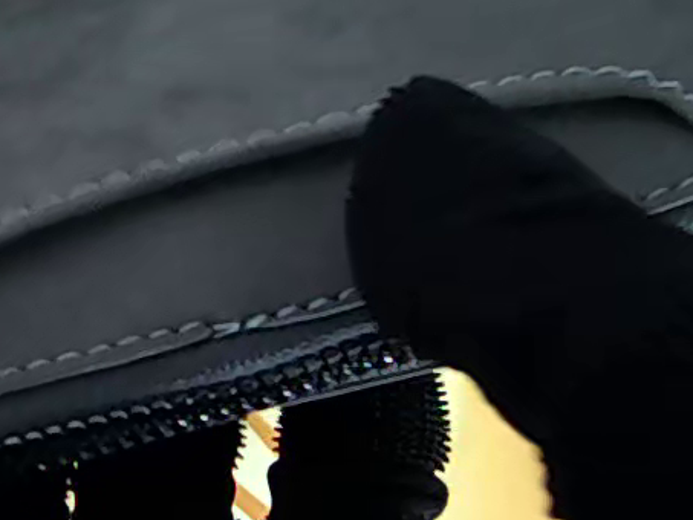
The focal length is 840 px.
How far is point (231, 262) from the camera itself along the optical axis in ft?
0.323

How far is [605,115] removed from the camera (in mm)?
117

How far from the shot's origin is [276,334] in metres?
0.097

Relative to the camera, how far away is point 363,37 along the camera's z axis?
119 millimetres

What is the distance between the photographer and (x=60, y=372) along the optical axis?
89mm

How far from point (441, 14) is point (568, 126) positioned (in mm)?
24

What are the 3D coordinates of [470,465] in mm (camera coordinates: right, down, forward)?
(81, 145, 637)

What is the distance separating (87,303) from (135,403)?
0.013 meters

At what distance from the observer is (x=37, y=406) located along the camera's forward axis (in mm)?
90

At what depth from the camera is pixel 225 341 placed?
0.096 meters

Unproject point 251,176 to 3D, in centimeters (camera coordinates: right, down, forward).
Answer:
(-1.2, -1.0, 10.5)

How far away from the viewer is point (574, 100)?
4.60 inches

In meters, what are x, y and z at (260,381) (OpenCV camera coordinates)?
(-0.010, 0.014, 0.100)

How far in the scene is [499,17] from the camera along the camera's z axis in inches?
4.84
